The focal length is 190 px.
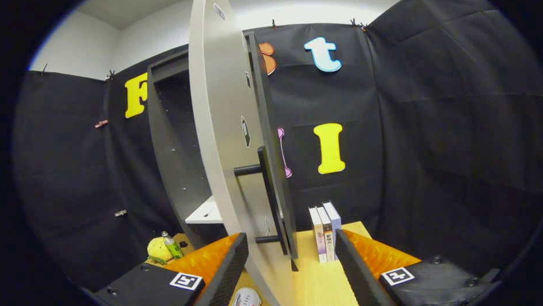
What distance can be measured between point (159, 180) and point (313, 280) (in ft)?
3.051

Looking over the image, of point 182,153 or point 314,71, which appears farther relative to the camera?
point 314,71

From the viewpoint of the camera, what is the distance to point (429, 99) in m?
0.586

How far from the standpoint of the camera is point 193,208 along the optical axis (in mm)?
636

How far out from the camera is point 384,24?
64.9 centimetres

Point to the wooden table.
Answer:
[320, 297]

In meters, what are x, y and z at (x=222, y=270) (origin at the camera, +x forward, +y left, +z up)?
(0.084, 0.030, -0.075)

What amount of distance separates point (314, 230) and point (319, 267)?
18.8 centimetres

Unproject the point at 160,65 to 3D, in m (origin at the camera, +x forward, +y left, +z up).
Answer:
(0.489, 0.376, 0.326)

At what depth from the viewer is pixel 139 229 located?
898 mm

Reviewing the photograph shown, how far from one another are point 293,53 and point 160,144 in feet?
2.675

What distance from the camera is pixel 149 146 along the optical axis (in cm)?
90.4

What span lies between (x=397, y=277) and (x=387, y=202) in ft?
3.699

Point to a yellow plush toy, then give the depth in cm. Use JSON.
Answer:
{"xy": [159, 249], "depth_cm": 64.6}

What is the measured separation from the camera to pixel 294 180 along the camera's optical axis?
97.7cm

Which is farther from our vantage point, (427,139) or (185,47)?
(185,47)

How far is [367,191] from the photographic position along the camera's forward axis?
97.6 cm

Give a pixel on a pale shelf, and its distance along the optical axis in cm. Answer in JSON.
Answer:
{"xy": [204, 213], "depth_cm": 60.8}

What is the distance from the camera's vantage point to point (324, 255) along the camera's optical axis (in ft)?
1.908

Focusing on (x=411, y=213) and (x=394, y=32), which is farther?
(x=411, y=213)

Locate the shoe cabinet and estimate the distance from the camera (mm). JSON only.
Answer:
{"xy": [169, 140], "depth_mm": 585}
